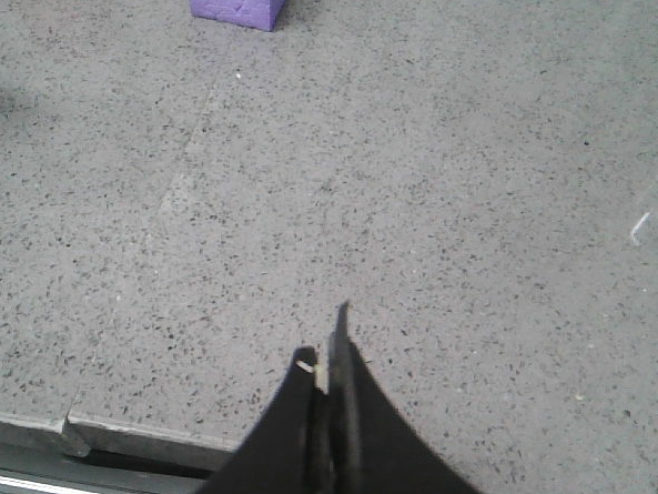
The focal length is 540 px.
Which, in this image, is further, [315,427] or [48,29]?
[48,29]

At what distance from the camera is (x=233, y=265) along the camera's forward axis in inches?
10.64

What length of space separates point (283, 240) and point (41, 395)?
0.128 meters

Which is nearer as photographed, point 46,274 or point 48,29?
point 46,274

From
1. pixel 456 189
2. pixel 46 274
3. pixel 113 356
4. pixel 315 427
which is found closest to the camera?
pixel 315 427

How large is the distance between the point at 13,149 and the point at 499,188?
10.81 inches

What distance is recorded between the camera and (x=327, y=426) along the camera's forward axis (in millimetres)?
98

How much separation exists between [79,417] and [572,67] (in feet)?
1.244

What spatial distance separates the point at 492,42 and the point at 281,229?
0.766ft

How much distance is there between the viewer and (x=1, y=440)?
22.7cm

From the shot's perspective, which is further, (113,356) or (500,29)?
(500,29)

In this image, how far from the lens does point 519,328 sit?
0.265 meters

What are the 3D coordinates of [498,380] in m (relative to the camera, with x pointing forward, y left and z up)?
(0.248, -0.076, -0.059)

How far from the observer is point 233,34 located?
382 mm

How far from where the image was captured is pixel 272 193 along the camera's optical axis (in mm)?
300

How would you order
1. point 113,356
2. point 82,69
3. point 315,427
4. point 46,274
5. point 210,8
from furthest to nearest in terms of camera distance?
point 210,8 → point 82,69 → point 46,274 → point 113,356 → point 315,427

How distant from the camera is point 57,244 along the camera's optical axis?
0.878ft

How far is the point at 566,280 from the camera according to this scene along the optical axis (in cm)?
28.4

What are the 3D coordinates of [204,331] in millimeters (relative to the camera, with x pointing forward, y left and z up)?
(248, 57, -38)

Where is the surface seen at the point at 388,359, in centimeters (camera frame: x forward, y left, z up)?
(24.9, -2.7, -5.1)

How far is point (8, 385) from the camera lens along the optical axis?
0.226 metres

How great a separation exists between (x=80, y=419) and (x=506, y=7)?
0.413 metres

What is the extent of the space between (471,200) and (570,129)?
0.099 meters
